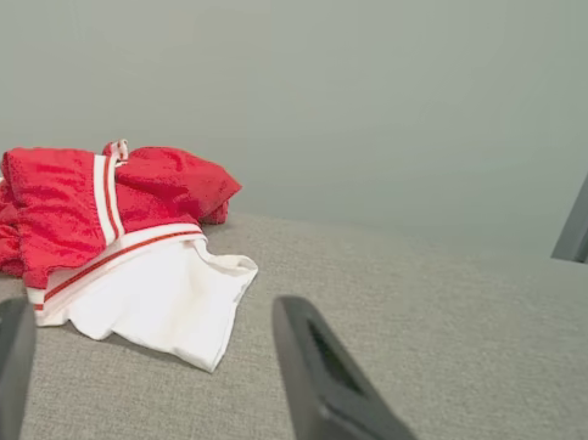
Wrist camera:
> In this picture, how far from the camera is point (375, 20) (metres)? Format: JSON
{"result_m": 0.720}
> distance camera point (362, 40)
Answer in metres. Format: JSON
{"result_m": 0.729}
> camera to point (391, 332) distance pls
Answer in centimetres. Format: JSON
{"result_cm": 35.4}
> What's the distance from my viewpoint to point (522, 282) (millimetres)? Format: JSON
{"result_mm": 455}
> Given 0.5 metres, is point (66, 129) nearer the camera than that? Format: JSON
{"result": false}
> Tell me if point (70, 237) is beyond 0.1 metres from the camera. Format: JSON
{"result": true}
